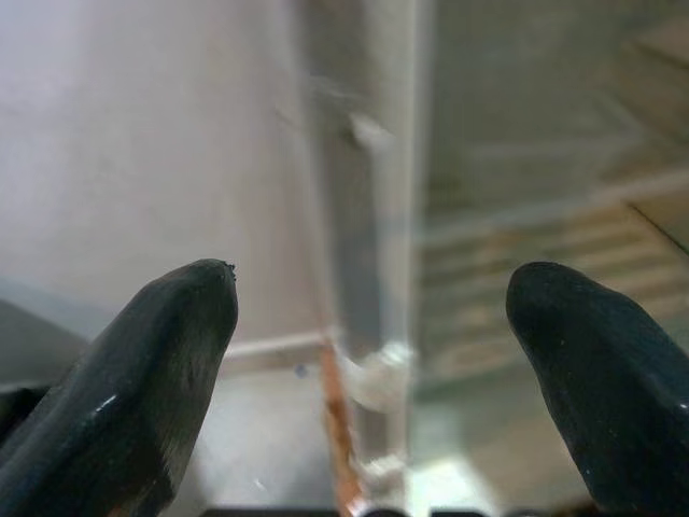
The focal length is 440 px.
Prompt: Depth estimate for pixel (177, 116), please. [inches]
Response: 20.9 inches

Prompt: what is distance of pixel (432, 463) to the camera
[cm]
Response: 53.3 centimeters

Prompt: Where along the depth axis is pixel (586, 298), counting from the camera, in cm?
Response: 7.6 centimeters

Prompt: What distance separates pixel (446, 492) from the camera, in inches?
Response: 20.2 inches

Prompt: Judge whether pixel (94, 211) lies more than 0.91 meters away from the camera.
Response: no

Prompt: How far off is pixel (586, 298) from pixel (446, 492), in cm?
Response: 51.8 centimeters

